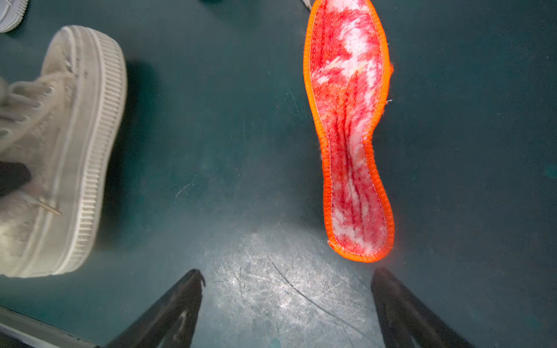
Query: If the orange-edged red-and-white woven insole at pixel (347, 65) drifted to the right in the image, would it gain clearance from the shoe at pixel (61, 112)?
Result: yes
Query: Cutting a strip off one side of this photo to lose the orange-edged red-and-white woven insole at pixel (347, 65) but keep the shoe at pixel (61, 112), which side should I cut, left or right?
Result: right
